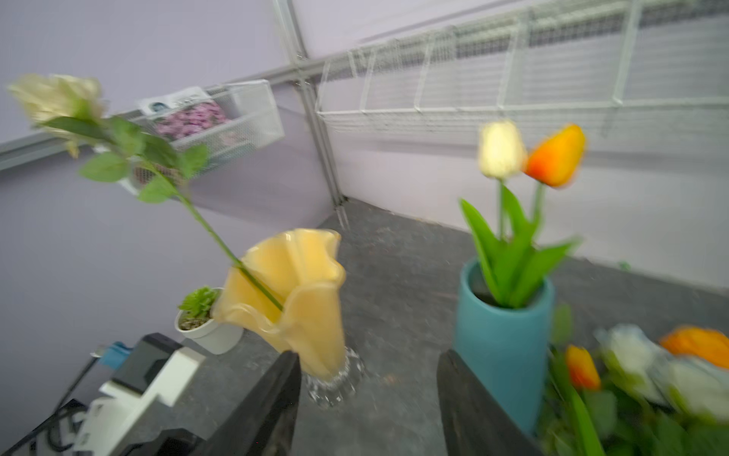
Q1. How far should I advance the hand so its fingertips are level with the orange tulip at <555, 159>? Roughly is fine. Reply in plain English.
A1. Ignoring sideways offset, the orange tulip at <555, 159> is ahead of the fingertips along the gripper's pointing direction by 13 centimetres.

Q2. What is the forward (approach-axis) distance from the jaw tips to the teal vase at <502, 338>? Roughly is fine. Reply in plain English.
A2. Depth-wise, along the approach, the teal vase at <502, 338> lies in front of the fingers by 8 centimetres.

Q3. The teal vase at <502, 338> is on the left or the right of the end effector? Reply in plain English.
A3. The teal vase at <502, 338> lies to the gripper's right.

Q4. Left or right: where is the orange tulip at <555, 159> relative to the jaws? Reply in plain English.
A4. To line up with the orange tulip at <555, 159>, the gripper must shift right.

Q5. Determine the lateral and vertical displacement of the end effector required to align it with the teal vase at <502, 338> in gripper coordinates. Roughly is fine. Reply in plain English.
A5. The alignment correction needed for the teal vase at <502, 338> in the gripper's frame is 11 centimetres right and 8 centimetres down.

